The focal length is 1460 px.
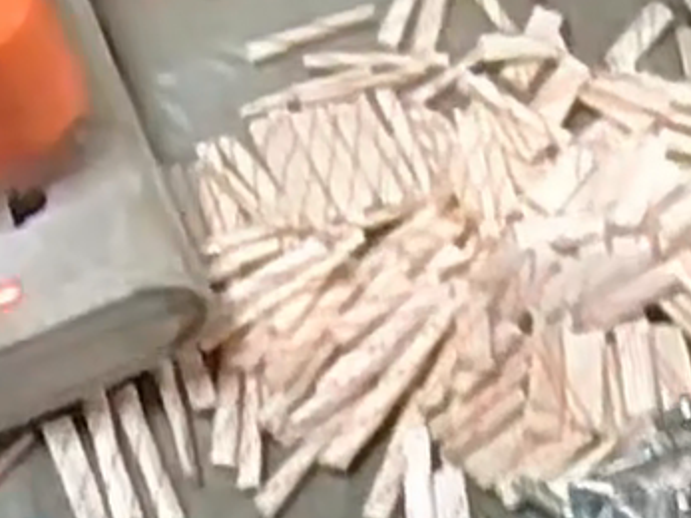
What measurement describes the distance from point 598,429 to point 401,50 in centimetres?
10.1

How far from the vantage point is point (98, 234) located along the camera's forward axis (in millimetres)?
252

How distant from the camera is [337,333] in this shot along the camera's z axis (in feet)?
0.903

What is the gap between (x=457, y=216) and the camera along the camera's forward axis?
290 mm

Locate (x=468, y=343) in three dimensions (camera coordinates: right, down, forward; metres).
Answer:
(0.023, 0.016, 0.272)

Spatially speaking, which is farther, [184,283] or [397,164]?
[397,164]

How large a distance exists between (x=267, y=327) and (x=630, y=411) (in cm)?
6.9

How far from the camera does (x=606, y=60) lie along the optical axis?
0.324 metres

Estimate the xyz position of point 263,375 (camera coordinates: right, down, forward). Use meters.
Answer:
(-0.015, 0.022, 0.271)

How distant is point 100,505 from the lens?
25.9 centimetres

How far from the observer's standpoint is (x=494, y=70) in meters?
0.319

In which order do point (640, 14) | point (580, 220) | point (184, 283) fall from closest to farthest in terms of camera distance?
1. point (184, 283)
2. point (580, 220)
3. point (640, 14)

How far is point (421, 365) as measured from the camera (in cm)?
27.2

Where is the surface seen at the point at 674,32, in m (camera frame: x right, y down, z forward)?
(0.075, -0.052, 0.330)

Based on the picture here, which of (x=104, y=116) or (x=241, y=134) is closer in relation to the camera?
(x=104, y=116)

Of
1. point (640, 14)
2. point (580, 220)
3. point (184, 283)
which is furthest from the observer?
point (640, 14)

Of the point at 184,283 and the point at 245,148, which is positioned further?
the point at 245,148

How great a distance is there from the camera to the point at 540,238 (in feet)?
0.954

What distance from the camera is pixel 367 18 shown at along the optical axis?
1.072 ft

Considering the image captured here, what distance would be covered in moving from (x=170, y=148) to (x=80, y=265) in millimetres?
59

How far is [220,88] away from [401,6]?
0.048 metres

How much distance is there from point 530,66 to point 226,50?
67 mm

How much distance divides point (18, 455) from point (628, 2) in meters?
0.173
